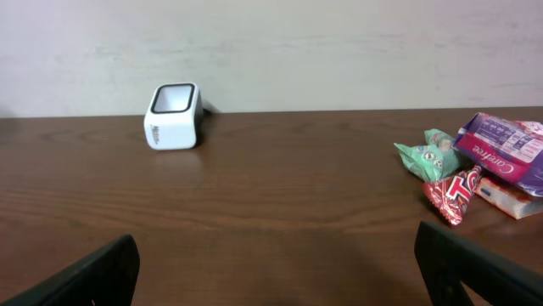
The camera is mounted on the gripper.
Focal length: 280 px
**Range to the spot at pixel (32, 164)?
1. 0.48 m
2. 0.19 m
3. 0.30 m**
1

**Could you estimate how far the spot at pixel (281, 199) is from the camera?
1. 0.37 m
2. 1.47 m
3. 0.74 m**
1

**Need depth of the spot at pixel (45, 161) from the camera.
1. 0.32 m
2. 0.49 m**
2

